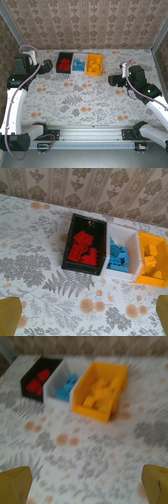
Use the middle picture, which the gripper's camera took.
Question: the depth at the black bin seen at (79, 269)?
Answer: Roughly 40.9 cm from the viewpoint.

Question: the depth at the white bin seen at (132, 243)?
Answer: Roughly 49.2 cm from the viewpoint.

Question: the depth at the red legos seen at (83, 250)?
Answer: Roughly 45.5 cm from the viewpoint.

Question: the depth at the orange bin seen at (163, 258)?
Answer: Roughly 49.0 cm from the viewpoint.

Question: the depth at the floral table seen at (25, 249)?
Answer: Roughly 43.5 cm from the viewpoint.

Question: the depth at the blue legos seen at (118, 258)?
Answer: Roughly 47.6 cm from the viewpoint.

